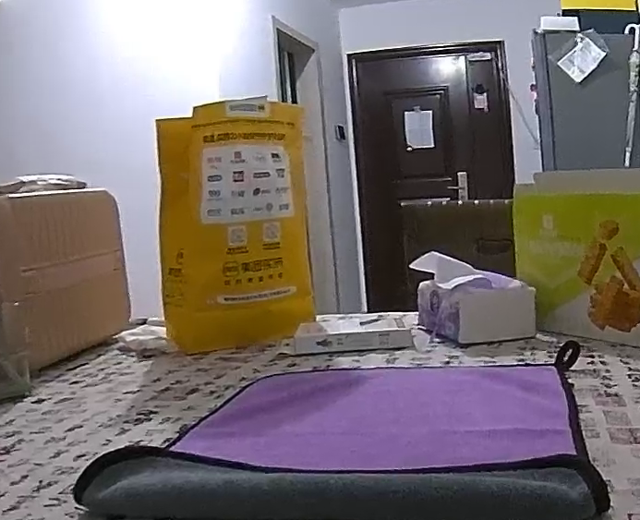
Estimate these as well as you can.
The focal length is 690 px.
Of the point at column 263, row 412 and the point at column 563, row 9, the one farther from the camera is the point at column 563, row 9.
Of the two, the point at column 559, row 166 and the point at column 362, row 163, the one nearest the camera is the point at column 559, row 166.
The point at column 46, row 51 is at a depth of 336 centimetres.
The point at column 563, row 9 and the point at column 539, row 499 are 345 centimetres apart.
Seen from the camera, the point at column 68, row 109 lies at a depth of 333 centimetres.
The actual distance between the point at column 559, row 166 and the point at column 263, row 412 is close to 298 centimetres.
